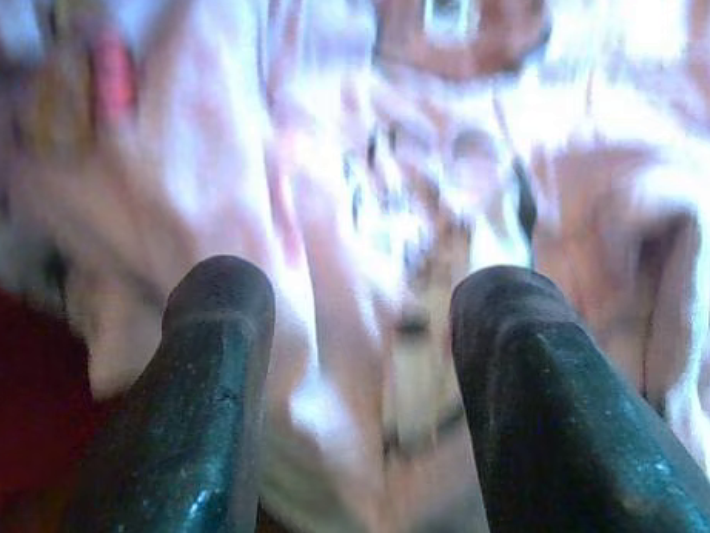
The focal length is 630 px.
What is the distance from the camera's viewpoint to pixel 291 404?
32.2 centimetres

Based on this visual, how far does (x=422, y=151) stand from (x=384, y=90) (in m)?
0.054

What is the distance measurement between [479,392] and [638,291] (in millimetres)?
249

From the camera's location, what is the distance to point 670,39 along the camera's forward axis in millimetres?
515

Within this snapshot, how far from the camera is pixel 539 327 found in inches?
3.04

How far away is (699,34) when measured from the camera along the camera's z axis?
520 millimetres

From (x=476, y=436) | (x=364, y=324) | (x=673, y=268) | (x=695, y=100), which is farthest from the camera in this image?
(x=695, y=100)

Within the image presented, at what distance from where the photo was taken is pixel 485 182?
386 mm

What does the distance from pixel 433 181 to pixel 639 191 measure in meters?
0.132

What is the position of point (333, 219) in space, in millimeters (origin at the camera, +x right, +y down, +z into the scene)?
(-12, -27, 351)

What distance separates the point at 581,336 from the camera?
7.6 cm

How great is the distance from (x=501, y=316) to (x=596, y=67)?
0.467 metres

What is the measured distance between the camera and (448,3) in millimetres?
493

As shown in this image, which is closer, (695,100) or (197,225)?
(197,225)

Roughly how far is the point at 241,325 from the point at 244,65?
295mm

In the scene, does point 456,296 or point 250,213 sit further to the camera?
point 250,213

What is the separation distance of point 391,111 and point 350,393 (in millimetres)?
196

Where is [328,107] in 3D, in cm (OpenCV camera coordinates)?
(-1.7, -10.3, 39.7)

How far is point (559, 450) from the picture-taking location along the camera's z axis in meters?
0.064

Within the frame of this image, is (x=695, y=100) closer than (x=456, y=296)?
No

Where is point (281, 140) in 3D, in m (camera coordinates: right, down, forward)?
(-0.044, -0.074, 0.363)

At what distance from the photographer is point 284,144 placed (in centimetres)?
36.2

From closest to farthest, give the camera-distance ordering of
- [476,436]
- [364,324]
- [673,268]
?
[476,436] < [673,268] < [364,324]
